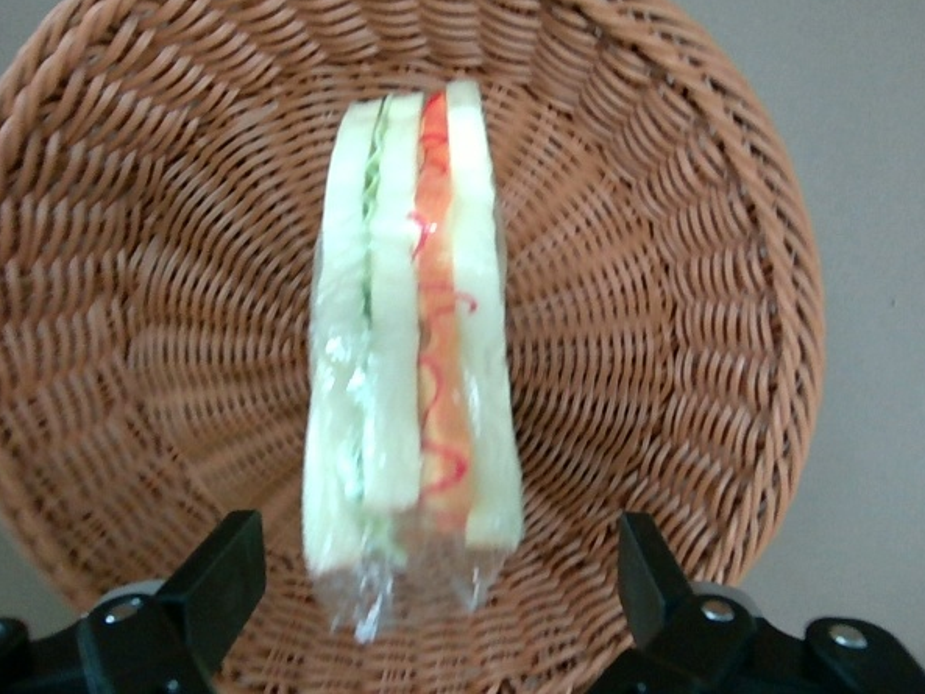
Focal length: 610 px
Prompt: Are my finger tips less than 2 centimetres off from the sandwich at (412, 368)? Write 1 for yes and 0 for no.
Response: 0

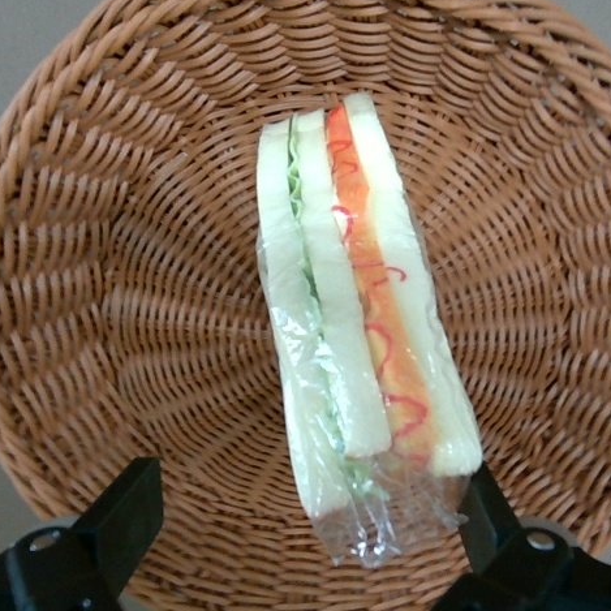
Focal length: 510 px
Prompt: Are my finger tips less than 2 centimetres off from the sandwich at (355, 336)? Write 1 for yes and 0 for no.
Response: 0

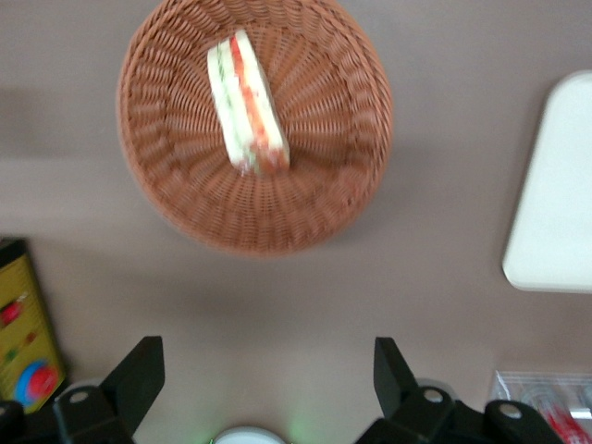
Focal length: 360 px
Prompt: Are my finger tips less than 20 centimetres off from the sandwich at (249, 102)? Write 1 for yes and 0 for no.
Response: 0

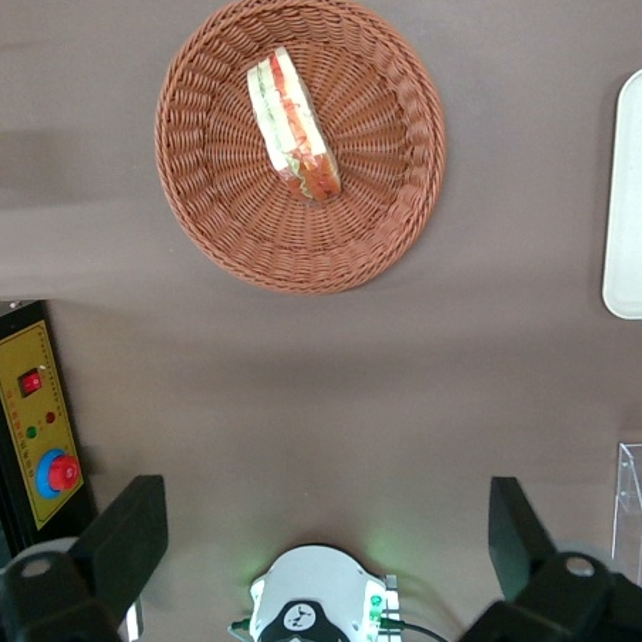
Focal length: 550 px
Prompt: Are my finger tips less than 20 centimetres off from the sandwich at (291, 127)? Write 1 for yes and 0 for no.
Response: 0

